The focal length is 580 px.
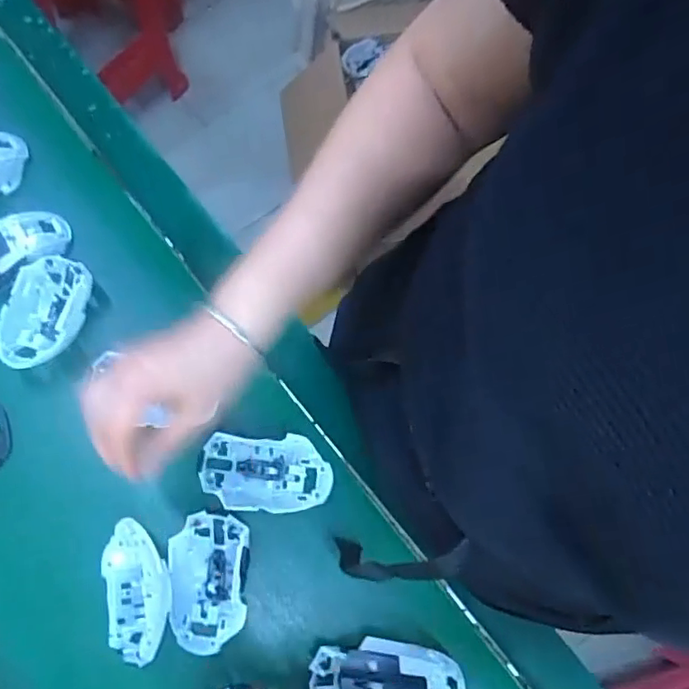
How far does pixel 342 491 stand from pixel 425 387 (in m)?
0.210

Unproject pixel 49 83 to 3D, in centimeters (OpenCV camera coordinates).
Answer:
(-32.6, -28.3, 64.4)

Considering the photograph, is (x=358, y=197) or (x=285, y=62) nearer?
(x=358, y=197)

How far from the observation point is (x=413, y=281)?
13.99 inches

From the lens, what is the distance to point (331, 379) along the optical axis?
552mm

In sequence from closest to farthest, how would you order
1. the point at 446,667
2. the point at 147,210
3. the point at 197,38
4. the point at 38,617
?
1. the point at 446,667
2. the point at 38,617
3. the point at 147,210
4. the point at 197,38

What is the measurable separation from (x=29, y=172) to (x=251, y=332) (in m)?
0.414

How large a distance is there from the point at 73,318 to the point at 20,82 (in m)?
0.307

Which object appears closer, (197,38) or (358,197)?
(358,197)

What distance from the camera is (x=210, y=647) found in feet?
1.457

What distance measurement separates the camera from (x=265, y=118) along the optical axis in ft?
5.703

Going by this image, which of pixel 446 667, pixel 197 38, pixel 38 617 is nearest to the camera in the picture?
pixel 446 667

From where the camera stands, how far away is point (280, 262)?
378 millimetres

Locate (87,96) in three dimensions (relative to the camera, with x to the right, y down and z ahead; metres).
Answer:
(-0.280, -0.264, 0.639)

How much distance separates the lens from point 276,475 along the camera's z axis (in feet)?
1.678

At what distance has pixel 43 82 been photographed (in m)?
0.645

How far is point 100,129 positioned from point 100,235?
0.408ft

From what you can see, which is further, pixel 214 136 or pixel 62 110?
pixel 214 136

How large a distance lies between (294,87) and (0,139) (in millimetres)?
890

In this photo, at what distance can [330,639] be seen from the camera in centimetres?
48.3

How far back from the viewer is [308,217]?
381mm

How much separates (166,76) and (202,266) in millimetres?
1193

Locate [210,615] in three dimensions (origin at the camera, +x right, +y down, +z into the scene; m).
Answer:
(-0.114, 0.231, 0.459)
